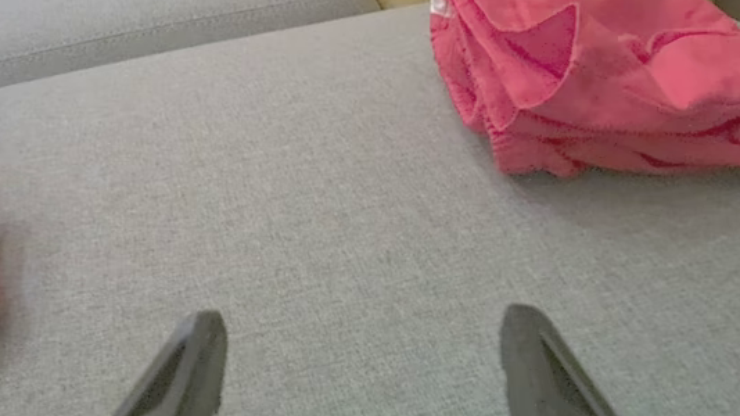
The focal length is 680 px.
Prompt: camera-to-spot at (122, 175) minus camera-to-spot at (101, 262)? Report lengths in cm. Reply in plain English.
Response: The depth of the spot at (122, 175) exceeds that of the spot at (101, 262) by 5.0 centimetres.

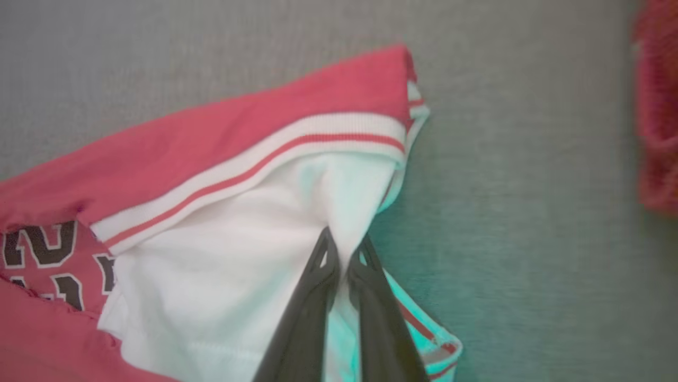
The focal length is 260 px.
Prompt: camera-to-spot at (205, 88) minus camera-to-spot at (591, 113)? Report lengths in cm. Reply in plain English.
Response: The depth of the spot at (205, 88) exceeds that of the spot at (591, 113) by 3.8 centimetres.

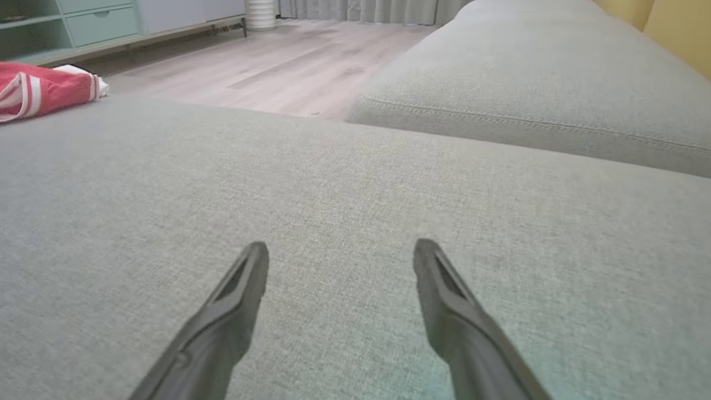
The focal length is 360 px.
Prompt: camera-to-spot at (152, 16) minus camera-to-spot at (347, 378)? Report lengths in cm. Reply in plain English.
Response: The depth of the spot at (152, 16) exceeds that of the spot at (347, 378) by 203.4 centimetres.

